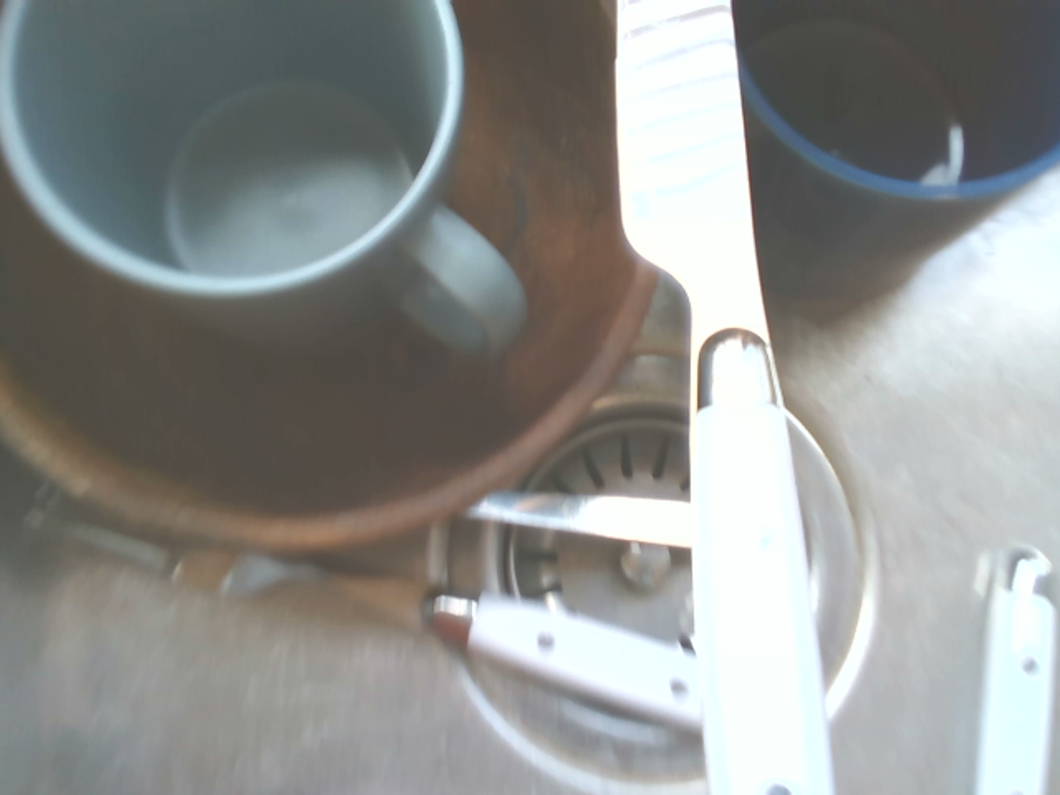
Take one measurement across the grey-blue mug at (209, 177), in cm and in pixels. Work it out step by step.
Physical size ≈ 8.3 cm
Edge pixels: (14, 177), (448, 177)
Apparent size = 448 − 14 = 434 px
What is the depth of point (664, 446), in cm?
28.3
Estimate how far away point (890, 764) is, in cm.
26.2
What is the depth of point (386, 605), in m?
0.270
